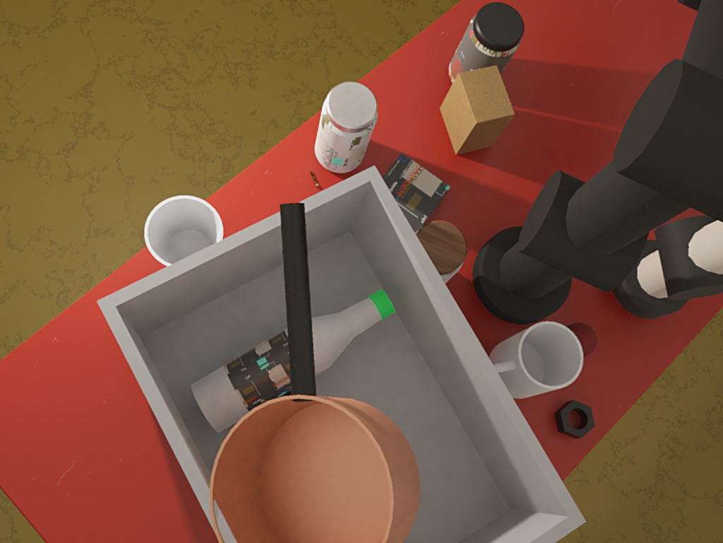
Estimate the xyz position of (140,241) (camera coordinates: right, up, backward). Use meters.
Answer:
(-0.489, 0.066, -1.686)

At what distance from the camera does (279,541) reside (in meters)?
0.740

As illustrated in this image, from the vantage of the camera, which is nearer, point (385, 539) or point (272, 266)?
point (385, 539)

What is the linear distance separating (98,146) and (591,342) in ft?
4.112

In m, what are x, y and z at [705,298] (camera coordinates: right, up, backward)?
(0.442, -0.034, -0.981)

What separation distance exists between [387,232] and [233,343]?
0.228 metres

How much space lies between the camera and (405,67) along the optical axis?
3.294ft

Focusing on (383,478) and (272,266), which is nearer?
(383,478)

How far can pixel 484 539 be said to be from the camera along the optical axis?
80.5cm

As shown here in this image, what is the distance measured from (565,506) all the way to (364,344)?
0.295m

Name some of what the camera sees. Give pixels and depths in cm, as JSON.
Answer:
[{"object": "box", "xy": [476, 109], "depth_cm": 89.8}, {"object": "jar", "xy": [346, 126], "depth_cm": 83.0}]

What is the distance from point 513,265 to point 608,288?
13.6 centimetres

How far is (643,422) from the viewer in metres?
1.744

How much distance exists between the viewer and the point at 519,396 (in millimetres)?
891

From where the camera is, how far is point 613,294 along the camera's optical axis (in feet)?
3.162

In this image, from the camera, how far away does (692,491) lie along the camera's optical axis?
1719 millimetres

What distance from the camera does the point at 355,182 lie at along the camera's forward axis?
2.526 ft

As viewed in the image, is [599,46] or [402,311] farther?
[599,46]
